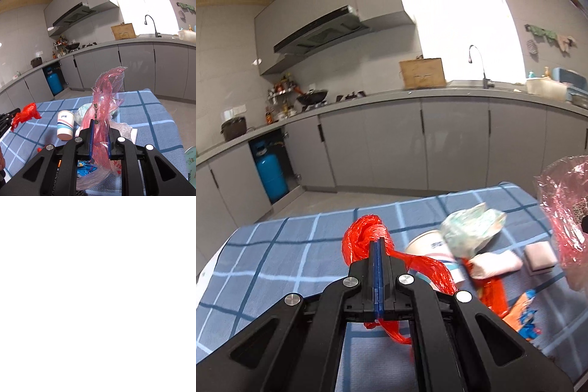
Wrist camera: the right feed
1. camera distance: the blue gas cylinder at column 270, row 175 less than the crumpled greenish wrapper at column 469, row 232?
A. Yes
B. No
B
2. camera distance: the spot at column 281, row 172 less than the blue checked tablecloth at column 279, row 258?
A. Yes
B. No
B
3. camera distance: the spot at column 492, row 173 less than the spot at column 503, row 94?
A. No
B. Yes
A
